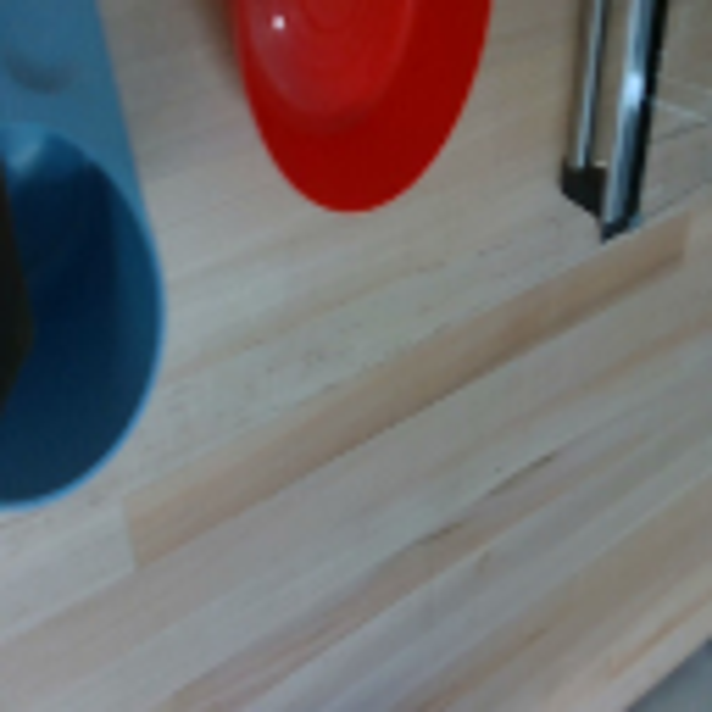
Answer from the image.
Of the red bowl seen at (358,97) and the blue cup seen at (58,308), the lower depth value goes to the blue cup.
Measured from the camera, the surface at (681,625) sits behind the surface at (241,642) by 294 mm.
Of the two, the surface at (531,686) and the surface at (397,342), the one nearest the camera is the surface at (397,342).
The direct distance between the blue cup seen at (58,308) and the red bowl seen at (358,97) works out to 150 mm.
